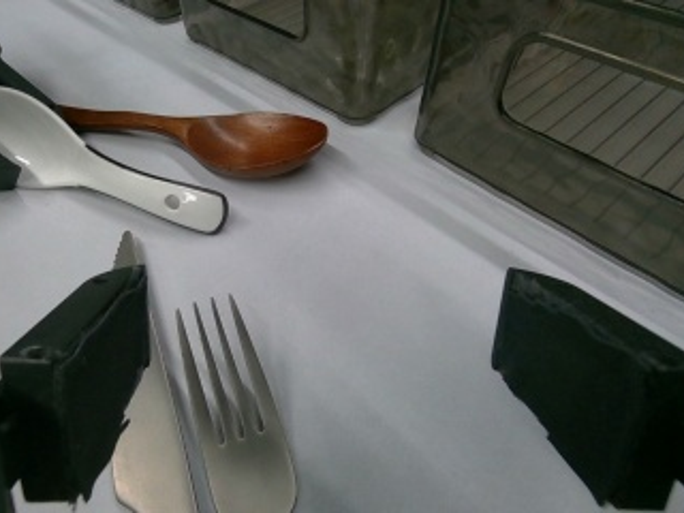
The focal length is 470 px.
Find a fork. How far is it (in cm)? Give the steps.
Location: (242, 439)
Edges: (195, 419), (271, 400)
Size in the image = sqrt((271 - 195)^2 + (419 - 400)^2) = 78 px
True size: about 2.3 cm
Depth = focal length * true size / size in the image = 470 * 2.3 / 78 = 13.9 cm
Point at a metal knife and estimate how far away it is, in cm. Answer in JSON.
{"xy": [154, 486], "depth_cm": 12.5}
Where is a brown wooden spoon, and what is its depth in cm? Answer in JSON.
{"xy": [251, 144], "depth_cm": 19.8}
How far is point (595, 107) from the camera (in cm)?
21.3
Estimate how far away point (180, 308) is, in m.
0.16
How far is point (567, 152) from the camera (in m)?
0.15
